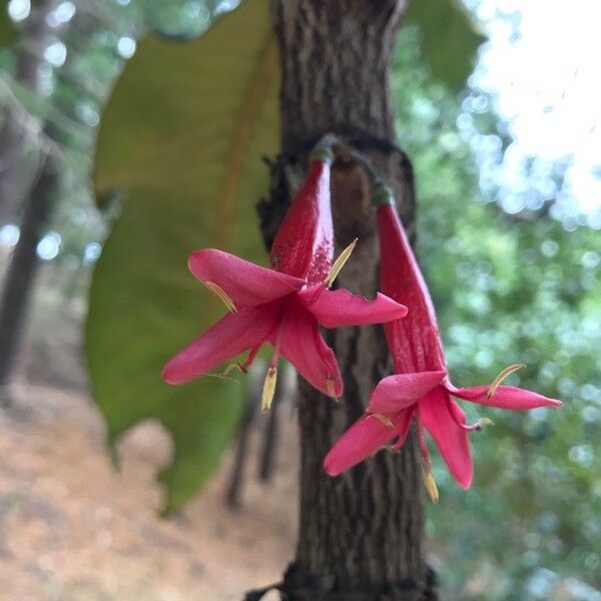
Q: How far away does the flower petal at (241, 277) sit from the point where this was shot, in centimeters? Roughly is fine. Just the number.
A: 18
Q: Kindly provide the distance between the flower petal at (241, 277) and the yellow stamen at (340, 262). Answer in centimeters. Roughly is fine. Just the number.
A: 2
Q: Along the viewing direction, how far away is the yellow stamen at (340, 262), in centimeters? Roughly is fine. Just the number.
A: 18
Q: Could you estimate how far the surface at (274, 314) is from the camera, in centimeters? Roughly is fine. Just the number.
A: 19
